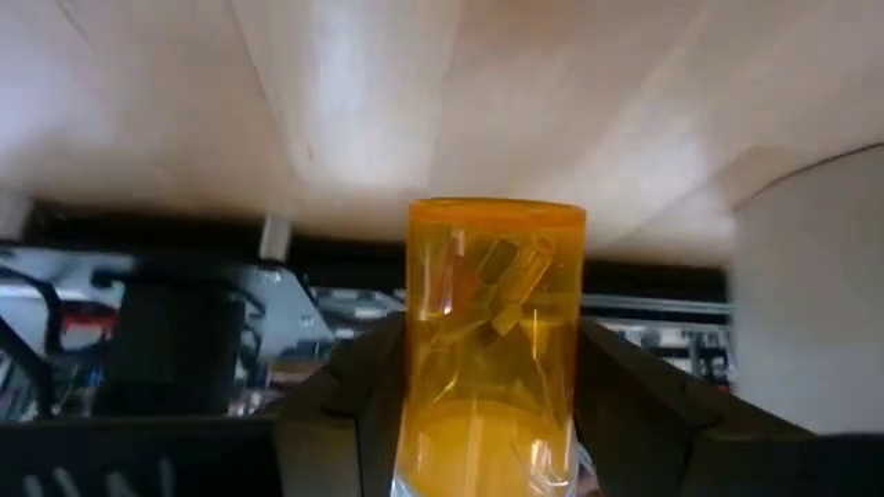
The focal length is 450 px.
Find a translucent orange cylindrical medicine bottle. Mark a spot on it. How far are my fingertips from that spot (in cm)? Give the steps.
Where the fingertips would meet: pixel (487, 331), depth ≈ 11.0 cm
Translucent orange cylindrical medicine bottle: pixel (495, 249), depth ≈ 7.9 cm
Forward = object depth - fingertip depth = 7.9 - 11.0 = -3.1 cm
Right of the fingertips ≈ -0.1 cm
Down from the fingertips ≈ -2.0 cm
Distance = sqrt(forward^2 + right^2 + down^2) = sqrt((-3.1)^2 + (-0.1)^2 + (-2.0)^2) = 3.7 cm
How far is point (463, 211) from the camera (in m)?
0.081
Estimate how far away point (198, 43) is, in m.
0.102
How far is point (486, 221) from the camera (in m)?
0.080
